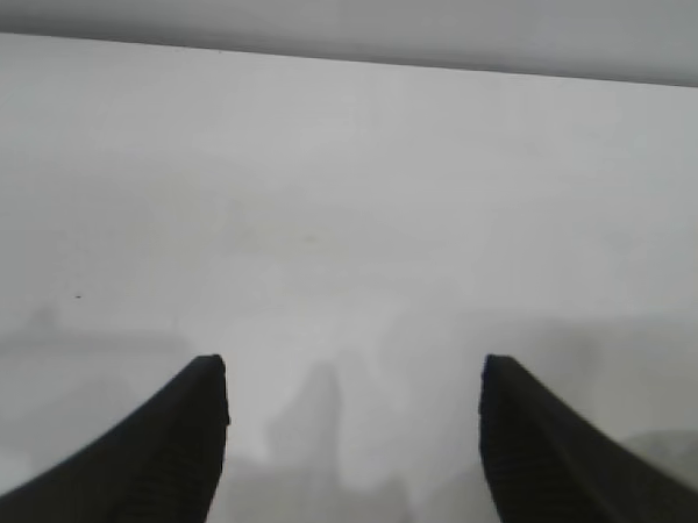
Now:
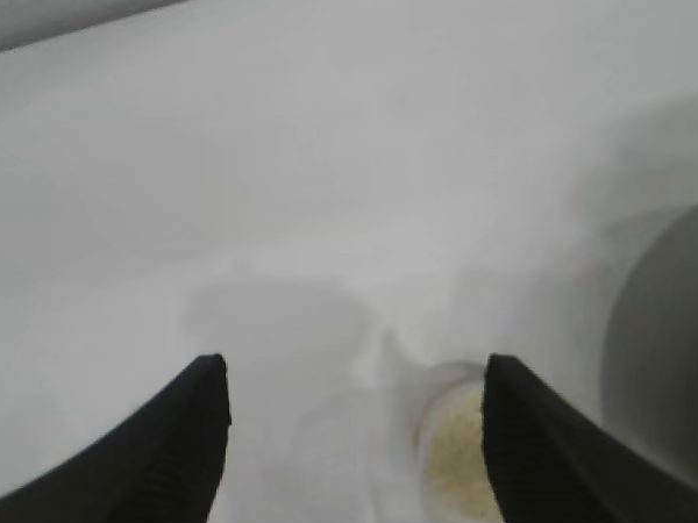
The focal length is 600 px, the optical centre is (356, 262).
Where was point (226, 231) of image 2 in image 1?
[11, 381]
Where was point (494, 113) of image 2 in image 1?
[400, 309]
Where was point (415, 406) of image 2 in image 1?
out of view
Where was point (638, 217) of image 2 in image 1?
hidden
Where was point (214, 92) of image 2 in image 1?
[61, 189]
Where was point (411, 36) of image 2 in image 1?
[326, 195]
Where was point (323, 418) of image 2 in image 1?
out of view
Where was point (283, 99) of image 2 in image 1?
[151, 223]
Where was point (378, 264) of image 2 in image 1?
hidden
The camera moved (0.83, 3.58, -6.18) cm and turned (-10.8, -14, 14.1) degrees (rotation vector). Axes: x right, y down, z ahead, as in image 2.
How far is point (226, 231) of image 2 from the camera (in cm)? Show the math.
Match in image 1: (11, 381)
Lens distortion: small
Without the rotation = (11, 381) rotated by (10.8, 14, -14.1) degrees = (211, 315)
Disparity in y = 315 - 231 = 84 px
Pixels from centre = 315 - 262 = 53 px
Depth = (focal length · move down - pixels from centre · move ahead) / disparity = (600 · 3.58 - 53 · (-6.18)) / 84 = (2148 - (-327.54)) / 84 = 2475.54 / 84 = 29.5 cm
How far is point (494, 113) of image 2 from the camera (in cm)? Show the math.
Match in image 1: (400, 309)
Lens distortion: small
Without the rotation = (400, 309) rotated by (10.8, 14, -14.1) degrees = (549, 164)
Disparity in x = 549 - 494 = 55 px
Pixels from centre = 549 - 356 = 193 px
Depth = (focal length · move right - pixels from centre · move ahead) / disparity = (600 · 0.83 - 193 · (-6.18)) / 55 = (498 - (-1192.74)) / 55 = 1690.74 / 55 = 30.7 cm
